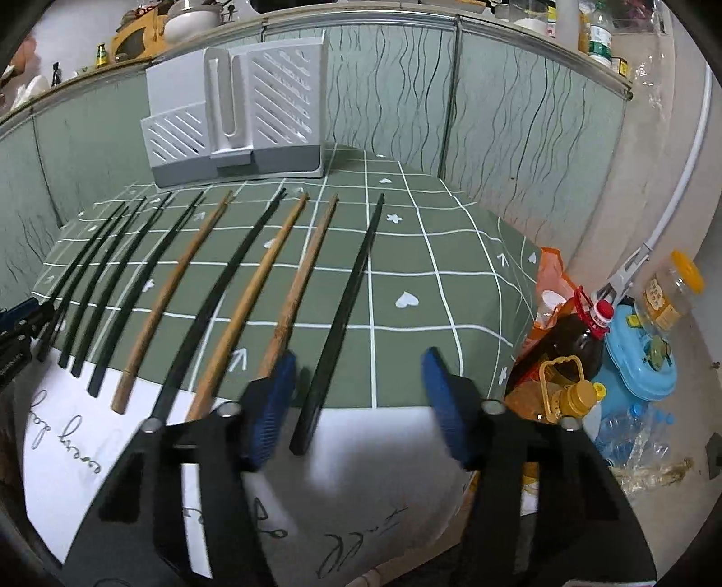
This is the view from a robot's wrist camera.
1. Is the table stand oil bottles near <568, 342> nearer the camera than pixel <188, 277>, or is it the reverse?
Pixel <188, 277>.
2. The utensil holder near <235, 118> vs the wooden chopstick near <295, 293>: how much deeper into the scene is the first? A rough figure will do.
Approx. 8 cm.
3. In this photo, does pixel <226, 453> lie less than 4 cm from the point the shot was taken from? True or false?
False.
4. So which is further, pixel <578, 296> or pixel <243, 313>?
Pixel <578, 296>.
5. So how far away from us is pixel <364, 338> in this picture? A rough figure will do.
Approx. 15 cm.
